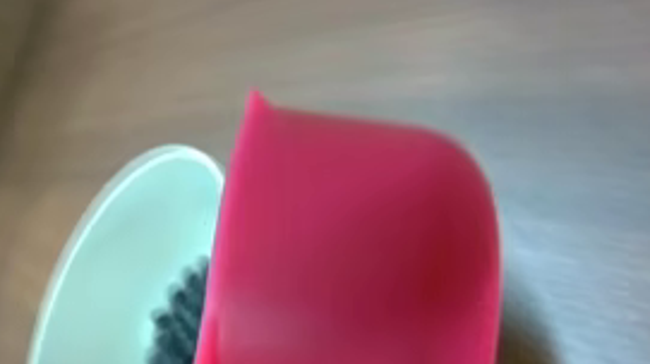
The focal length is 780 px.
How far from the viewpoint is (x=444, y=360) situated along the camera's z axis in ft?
0.42

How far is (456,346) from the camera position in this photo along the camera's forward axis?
0.13 metres

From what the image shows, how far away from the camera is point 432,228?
0.13m

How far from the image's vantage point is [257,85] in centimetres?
52.7

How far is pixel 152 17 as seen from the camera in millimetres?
711

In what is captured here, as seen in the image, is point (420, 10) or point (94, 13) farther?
point (94, 13)

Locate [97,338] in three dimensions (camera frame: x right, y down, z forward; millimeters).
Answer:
(-122, 84, 399)

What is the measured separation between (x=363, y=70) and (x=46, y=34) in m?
0.64

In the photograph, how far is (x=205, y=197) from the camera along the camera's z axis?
0.37 meters

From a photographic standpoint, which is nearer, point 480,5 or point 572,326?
point 572,326

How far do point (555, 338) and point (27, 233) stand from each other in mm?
595

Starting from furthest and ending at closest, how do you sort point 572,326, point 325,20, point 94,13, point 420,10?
point 94,13
point 325,20
point 420,10
point 572,326

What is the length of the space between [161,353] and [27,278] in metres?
0.37

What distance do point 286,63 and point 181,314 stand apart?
0.625 ft

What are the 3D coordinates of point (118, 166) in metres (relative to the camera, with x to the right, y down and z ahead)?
(-0.175, -0.014, 0.646)

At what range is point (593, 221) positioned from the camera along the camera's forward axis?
0.31 m

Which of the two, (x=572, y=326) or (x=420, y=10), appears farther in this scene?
(x=420, y=10)

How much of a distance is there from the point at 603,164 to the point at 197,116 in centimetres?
32.4

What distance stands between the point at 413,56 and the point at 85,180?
1.238 ft

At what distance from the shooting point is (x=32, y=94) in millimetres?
911

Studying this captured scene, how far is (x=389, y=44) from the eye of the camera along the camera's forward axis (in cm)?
44.3

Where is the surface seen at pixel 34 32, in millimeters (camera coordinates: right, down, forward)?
(-382, -201, 1000)

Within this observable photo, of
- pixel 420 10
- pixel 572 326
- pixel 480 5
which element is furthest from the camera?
pixel 420 10
